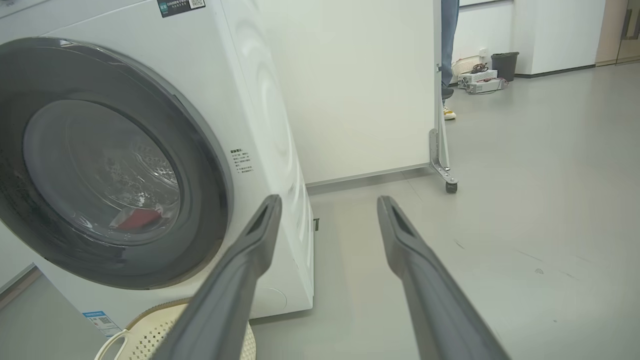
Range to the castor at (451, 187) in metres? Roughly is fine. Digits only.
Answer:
0.97
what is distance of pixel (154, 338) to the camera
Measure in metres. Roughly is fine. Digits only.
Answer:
0.58
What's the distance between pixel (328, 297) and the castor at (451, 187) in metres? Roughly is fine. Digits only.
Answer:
0.67
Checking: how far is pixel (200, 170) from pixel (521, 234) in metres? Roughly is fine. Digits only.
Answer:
0.88
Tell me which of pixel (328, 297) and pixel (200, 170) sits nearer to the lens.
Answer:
pixel (200, 170)
